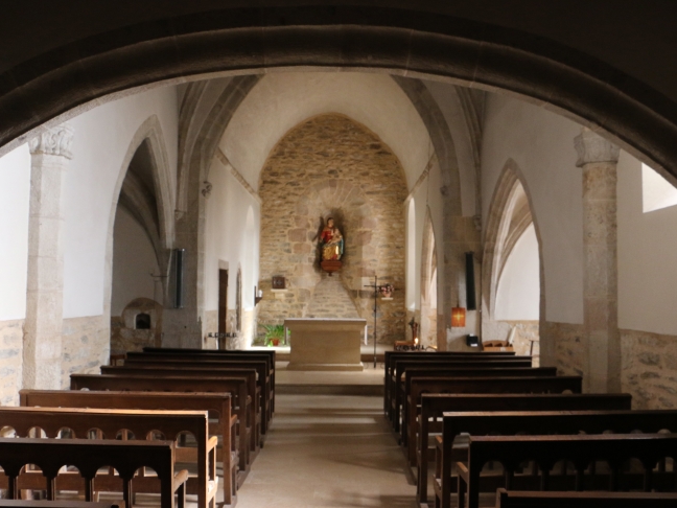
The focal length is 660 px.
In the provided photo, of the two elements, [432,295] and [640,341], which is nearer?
[640,341]

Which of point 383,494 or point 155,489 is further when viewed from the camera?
point 383,494

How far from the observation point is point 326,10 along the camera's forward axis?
3043 millimetres

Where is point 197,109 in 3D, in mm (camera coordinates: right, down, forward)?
(-2203, -2267, 10325)

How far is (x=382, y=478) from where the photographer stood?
4.96 meters

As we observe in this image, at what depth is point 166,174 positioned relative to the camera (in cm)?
972

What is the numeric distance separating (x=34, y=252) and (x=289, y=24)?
3.40 metres

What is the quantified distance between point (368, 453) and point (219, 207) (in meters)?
6.78

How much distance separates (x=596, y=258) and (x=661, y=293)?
92cm

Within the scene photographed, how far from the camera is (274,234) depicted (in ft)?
54.9

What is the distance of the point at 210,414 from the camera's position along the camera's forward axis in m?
5.21

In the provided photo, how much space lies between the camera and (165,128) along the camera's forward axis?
9.53 m

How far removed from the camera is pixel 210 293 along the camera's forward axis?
10864 millimetres

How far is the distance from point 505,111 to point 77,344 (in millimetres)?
6121

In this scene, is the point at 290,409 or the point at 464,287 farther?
the point at 464,287

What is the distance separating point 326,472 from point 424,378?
1.05m

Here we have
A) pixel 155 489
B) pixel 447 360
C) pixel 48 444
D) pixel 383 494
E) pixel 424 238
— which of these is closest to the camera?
pixel 48 444

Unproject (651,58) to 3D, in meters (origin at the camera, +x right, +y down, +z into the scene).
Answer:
(1.38, -0.87, 2.92)

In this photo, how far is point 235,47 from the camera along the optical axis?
123 inches

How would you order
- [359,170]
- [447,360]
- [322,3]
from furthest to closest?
[359,170] → [447,360] → [322,3]

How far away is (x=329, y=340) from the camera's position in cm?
1099

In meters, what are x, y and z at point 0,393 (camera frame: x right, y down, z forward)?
(-2.42, 1.00, 4.72)

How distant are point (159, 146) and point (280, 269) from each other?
7.76 m
